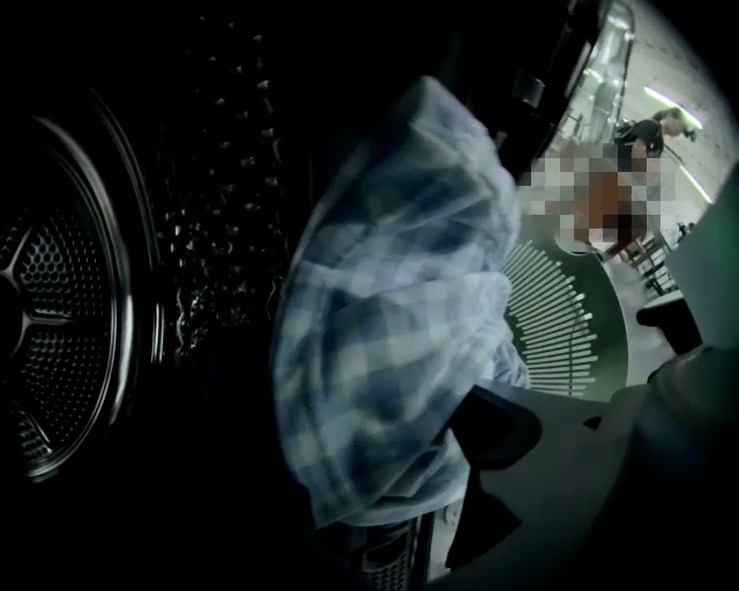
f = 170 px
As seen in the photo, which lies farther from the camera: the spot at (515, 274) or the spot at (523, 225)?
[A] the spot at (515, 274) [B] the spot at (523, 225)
A
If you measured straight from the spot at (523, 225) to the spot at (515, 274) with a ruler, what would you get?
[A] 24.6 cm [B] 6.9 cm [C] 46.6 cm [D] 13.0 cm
D
